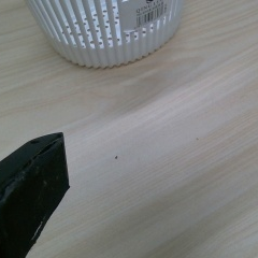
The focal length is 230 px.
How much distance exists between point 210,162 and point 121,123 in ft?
0.278

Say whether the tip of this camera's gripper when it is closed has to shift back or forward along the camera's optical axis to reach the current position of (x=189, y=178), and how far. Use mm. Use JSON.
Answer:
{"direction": "forward", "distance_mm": 74}

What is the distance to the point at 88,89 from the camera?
9.13 inches

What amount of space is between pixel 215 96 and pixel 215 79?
2.1cm

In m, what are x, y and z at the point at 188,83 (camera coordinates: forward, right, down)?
(0.226, 0.059, -0.045)

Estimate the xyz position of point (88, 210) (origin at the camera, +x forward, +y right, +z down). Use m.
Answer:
(0.182, -0.030, 0.062)

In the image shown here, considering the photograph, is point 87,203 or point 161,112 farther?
point 161,112

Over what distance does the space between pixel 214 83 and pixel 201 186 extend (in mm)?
105

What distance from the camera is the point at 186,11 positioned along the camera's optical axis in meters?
0.273

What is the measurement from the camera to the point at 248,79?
0.224 meters

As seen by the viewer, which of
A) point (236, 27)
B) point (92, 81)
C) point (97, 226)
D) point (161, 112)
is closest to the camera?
point (97, 226)

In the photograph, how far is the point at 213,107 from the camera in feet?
0.695

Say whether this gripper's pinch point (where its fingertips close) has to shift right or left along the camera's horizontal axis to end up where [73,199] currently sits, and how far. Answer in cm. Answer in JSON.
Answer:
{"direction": "left", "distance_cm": 6.7}

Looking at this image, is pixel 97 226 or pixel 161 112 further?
pixel 161 112

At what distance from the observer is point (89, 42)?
20.6 cm

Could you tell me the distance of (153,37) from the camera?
219 mm

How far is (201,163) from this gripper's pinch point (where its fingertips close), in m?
0.089

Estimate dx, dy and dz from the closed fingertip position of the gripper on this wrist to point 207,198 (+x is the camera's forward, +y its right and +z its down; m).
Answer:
(0.066, 0.037, 0.047)

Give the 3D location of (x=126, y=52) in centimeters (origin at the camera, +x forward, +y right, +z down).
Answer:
(22.1, -0.2, -7.2)

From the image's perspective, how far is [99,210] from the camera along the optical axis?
0.181 m

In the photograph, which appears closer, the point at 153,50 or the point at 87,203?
the point at 87,203

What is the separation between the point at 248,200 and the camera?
17.3 centimetres

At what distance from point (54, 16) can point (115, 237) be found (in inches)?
6.85

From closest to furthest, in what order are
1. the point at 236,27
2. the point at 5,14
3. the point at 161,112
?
the point at 161,112 < the point at 236,27 < the point at 5,14

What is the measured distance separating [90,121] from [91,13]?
88mm

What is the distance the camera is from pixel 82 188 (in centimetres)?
19.0

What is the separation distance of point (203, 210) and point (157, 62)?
150 millimetres
